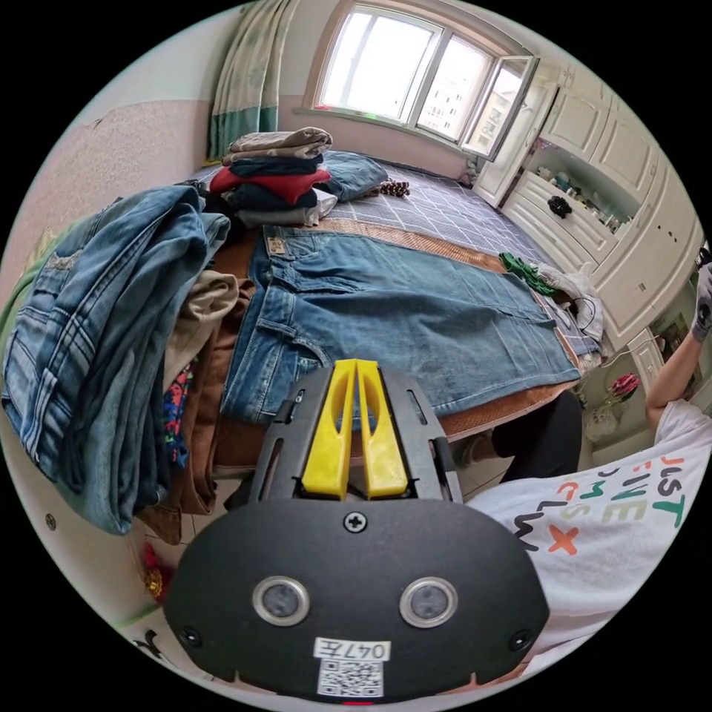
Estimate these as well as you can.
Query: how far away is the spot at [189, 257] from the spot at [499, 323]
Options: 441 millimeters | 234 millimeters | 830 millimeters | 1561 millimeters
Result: 830 millimeters
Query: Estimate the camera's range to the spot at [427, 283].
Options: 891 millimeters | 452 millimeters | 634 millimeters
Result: 634 millimeters
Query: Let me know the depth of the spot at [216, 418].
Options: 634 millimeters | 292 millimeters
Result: 292 millimeters
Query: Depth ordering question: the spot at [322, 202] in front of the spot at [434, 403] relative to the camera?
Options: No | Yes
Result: No
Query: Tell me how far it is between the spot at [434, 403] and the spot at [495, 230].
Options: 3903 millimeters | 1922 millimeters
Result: 1922 millimeters
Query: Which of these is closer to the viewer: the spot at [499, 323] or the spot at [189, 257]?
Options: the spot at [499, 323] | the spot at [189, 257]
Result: the spot at [189, 257]
